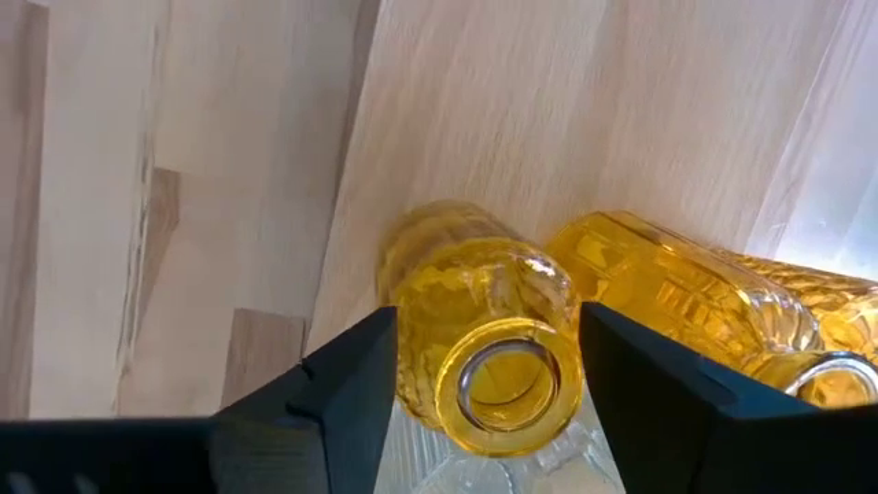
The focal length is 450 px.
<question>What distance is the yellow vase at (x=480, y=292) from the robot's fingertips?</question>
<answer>8mm in a straight line.</answer>
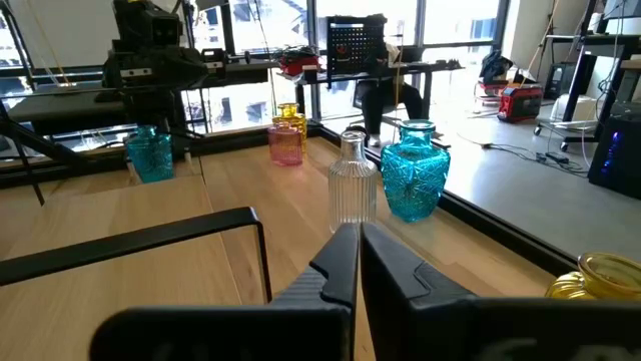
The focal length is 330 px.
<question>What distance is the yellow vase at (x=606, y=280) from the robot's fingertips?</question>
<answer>168mm in a straight line.</answer>
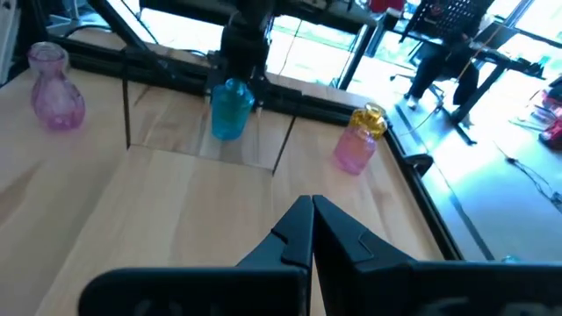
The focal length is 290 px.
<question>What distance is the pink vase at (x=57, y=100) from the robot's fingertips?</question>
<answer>432mm in a straight line.</answer>
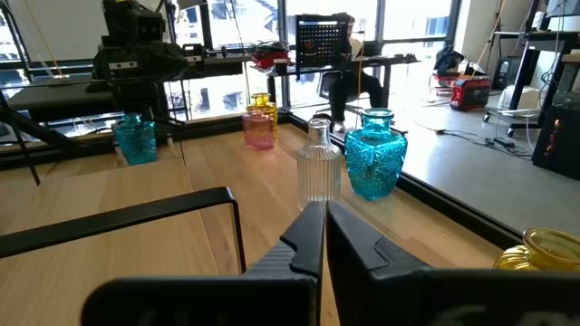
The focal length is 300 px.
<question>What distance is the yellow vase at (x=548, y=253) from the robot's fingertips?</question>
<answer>168mm in a straight line.</answer>
